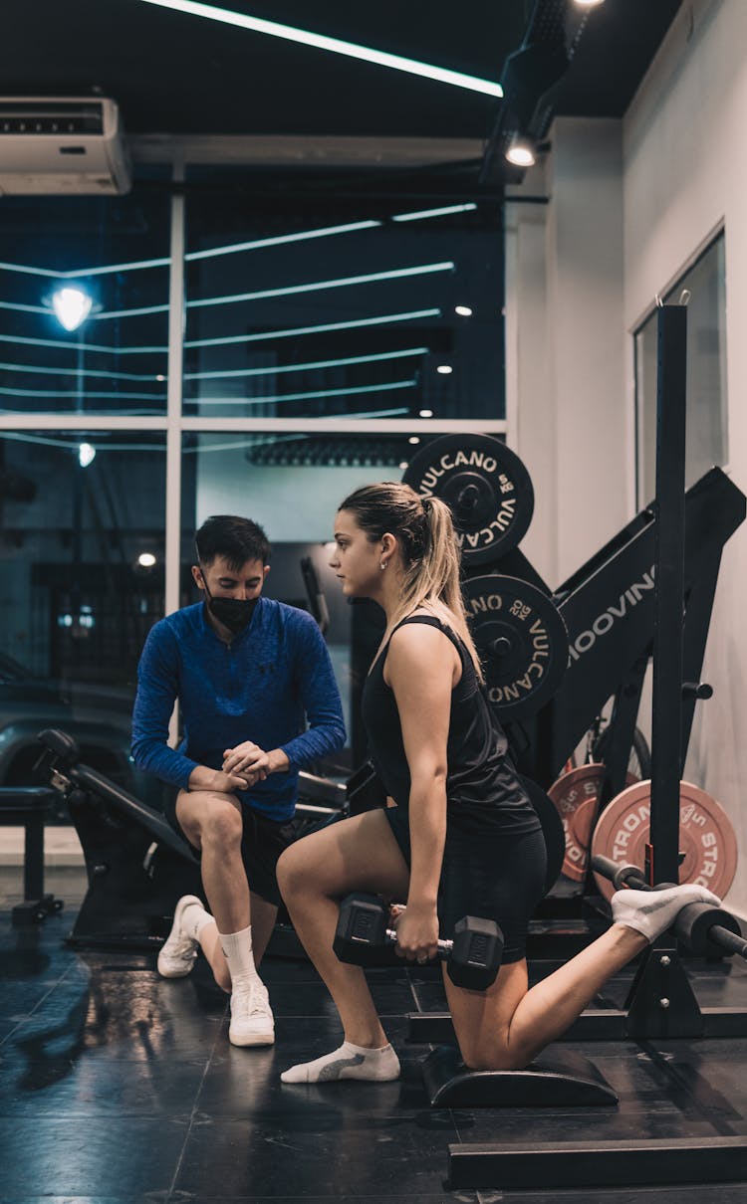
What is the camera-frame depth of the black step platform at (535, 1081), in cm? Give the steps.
Edges: (423, 1080), (606, 1080)
True span across the view ≈ 36.5 cm
Apparent span = 606 − 423 = 183 px
Focal length ≈ 1150 px
Distance from the camera = focal length × true span ÷ apparent span = 1150 × 36.5 ÷ 183 = 229.4 cm
